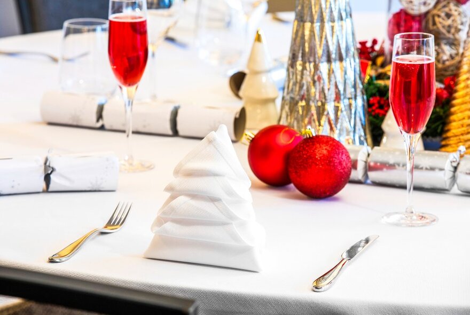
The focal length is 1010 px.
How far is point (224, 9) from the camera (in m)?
1.847
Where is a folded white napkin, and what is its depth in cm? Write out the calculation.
Location: (209, 210)
Edges: (207, 264), (212, 131)
Size in the image = sqrt((212 - 207)**2 + (264 - 131)**2) = 133 px
Real size ~ 13.8 cm
Depth = focal length * real size / size in the image = 1010 * 13.8 / 133 = 104.8 cm
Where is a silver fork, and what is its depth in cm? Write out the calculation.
Location: (107, 228)
Edges: (50, 261), (131, 205)
Size in the image = sqrt((131 - 50)**2 + (261 - 205)**2) = 98 px
Real size ~ 11.1 cm
Depth = focal length * real size / size in the image = 1010 * 11.1 / 98 = 114.4 cm
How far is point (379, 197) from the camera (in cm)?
123.8
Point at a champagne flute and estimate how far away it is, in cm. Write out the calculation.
Location: (412, 108)
Edges: (409, 225), (414, 32)
Size in the image = sqrt((414 - 409)**2 + (225 - 32)**2) = 193 px
Real size ~ 22.0 cm
Depth = focal length * real size / size in the image = 1010 * 22.0 / 193 = 115.1 cm
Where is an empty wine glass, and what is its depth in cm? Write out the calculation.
Location: (85, 58)
Edges: (82, 19), (89, 94)
Size in the image = sqrt((89 - 82)**2 + (94 - 19)**2) = 75 px
Real size ~ 11.9 cm
Depth = focal length * real size / size in the image = 1010 * 11.9 / 75 = 160.3 cm
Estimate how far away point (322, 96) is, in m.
1.356
